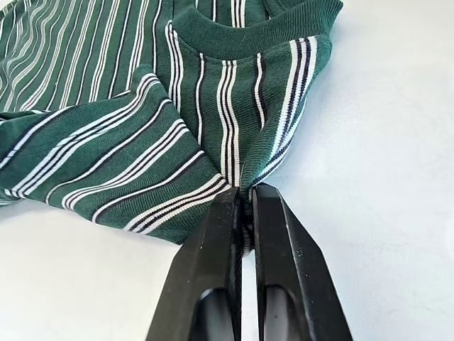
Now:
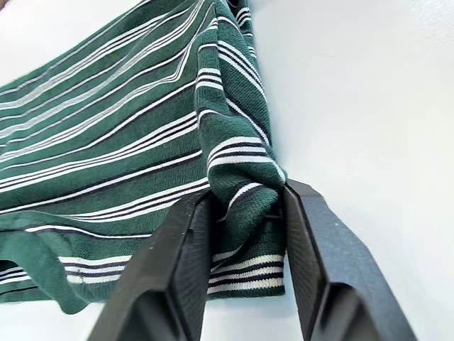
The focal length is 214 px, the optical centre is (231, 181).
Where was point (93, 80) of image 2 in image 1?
out of view
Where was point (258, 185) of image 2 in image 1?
moved
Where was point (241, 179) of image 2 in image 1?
moved
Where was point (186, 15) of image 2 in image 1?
out of view
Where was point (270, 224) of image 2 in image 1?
moved
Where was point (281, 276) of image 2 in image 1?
on the gripper
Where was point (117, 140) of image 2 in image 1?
out of view
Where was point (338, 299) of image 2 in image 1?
on the gripper
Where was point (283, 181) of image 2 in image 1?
moved
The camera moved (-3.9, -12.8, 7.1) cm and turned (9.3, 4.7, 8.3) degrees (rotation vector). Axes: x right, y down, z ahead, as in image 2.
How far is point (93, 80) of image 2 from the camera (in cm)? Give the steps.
Same point in image 1: out of view, so can't triangulate
Depth ~ 20.9 cm
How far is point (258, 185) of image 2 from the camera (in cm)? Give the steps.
Same point in image 1: it moved, so can't triangulate
Depth ~ 8.1 cm
